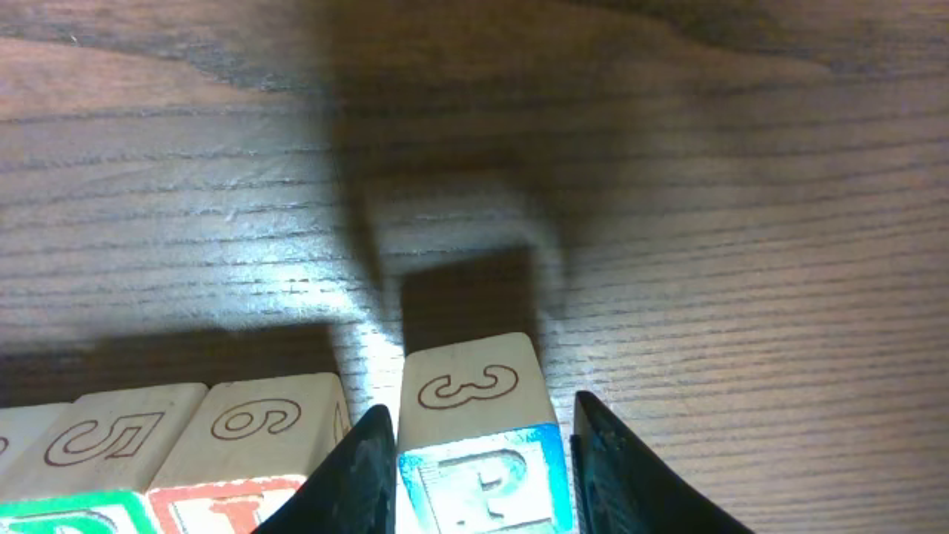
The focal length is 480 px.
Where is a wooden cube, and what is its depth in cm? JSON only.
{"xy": [77, 479], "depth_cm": 8.7}
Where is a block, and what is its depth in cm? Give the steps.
Position in the image: (482, 466)
Endpoints: (400, 451), (558, 429)
Size in pixels = sqrt((558 - 400)^2 + (451 - 429)^2) = 160 px
True size: about 2.9 cm
Depth = focal length * true size / size in pixels = 480 * 2.9 / 160 = 8.7 cm
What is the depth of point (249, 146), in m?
0.091
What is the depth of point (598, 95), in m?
0.092
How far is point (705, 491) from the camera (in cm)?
13.8
